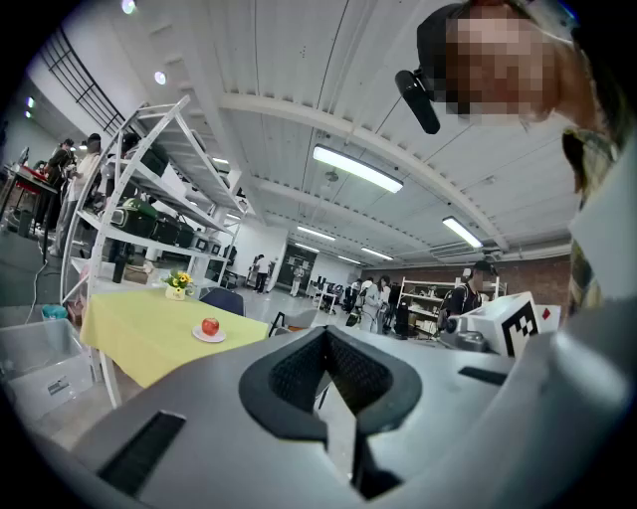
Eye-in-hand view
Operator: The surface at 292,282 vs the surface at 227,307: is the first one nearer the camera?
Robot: no
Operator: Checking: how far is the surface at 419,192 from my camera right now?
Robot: 2.10 m
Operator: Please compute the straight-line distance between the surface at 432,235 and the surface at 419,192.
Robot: 1.64 m
